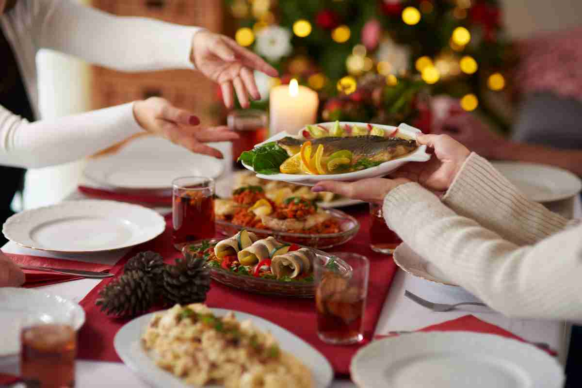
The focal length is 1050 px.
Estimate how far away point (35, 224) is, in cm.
171.9
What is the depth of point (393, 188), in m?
1.45
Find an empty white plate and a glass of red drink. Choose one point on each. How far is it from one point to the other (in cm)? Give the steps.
Empty white plate: at (84, 226), depth ~ 174.6 cm
Glass of red drink: at (341, 299), depth ~ 133.5 cm
Offset in the image plane ~ 41.6 cm
Depth offset = 174.6 - 133.5 = 41.1 cm
Distance = sqrt(offset in the image plane**2 + depth offset**2) = sqrt(41.6**2 + 41.1**2) = 58.5 cm
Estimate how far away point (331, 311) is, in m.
1.33
